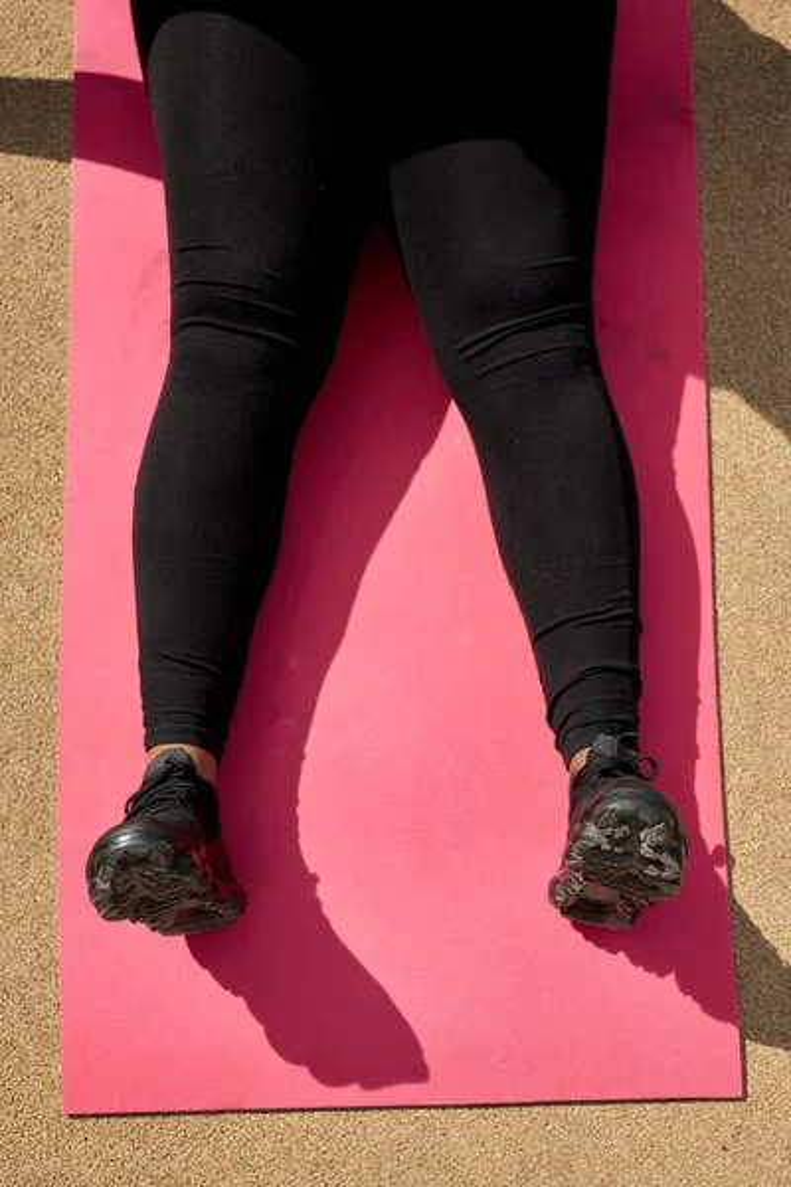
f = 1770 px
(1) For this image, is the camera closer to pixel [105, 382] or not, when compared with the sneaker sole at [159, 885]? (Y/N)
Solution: N
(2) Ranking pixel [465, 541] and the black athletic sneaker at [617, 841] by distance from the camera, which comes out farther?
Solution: Pixel [465, 541] is more distant.
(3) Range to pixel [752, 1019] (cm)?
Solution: The camera is 172.3 centimetres from pixel [752, 1019].
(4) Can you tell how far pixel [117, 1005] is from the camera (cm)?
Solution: 170.4 centimetres, roughly.
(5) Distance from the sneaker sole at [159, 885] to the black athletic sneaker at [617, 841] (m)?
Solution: roughly 0.384 metres
